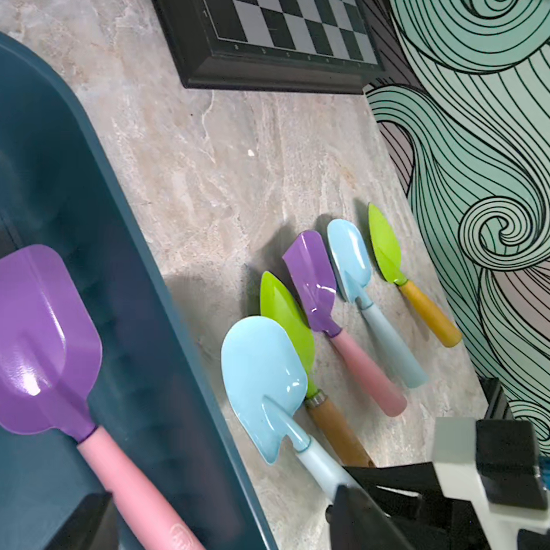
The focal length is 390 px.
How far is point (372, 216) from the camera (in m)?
0.489
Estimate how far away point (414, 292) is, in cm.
51.6
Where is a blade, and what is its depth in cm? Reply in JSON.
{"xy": [384, 240], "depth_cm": 50.6}
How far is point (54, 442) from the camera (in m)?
0.215
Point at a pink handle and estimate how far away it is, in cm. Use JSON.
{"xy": [172, 546], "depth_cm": 22.0}
